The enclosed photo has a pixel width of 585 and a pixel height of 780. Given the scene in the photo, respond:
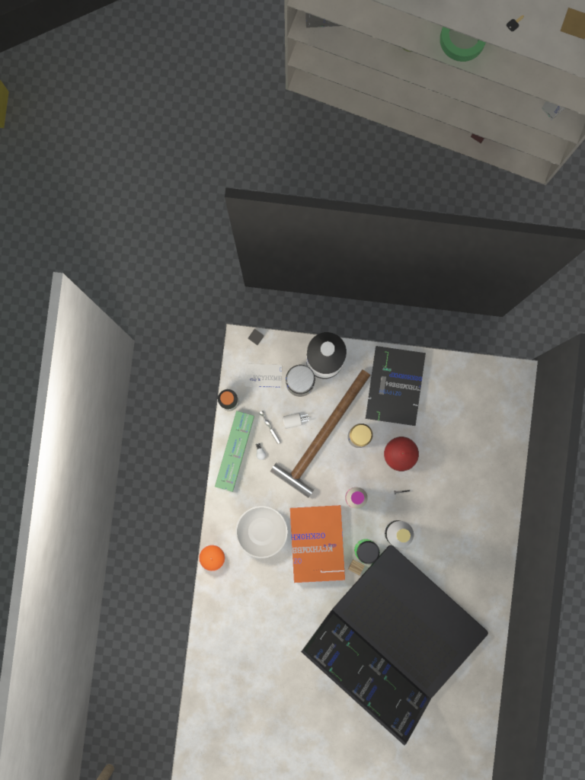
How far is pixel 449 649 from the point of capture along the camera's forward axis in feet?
11.916

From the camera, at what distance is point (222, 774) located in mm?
3626

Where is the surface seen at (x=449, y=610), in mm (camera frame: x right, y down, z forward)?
(366, 515, 3639)

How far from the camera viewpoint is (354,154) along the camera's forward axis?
4.662 m

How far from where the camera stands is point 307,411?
144.89 inches

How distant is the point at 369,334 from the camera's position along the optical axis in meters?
4.627

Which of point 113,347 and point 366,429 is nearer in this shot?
point 366,429

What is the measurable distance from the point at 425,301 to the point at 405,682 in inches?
50.41

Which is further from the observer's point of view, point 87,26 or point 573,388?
point 87,26

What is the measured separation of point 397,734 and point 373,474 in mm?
604

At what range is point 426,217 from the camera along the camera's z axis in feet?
10.546

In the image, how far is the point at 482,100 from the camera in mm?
4115

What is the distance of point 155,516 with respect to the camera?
4592 mm

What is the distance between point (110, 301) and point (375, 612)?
1.464 meters

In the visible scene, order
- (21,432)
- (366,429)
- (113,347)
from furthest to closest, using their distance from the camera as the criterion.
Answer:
(21,432) → (113,347) → (366,429)

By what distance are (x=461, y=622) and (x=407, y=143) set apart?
1643 mm

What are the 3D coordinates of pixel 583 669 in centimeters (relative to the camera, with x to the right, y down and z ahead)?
(85.2, 81.9, 456.5)

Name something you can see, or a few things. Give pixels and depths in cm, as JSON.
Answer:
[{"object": "cube", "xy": [256, 337], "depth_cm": 366.4}, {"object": "jar", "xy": [300, 380], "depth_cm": 355.6}]
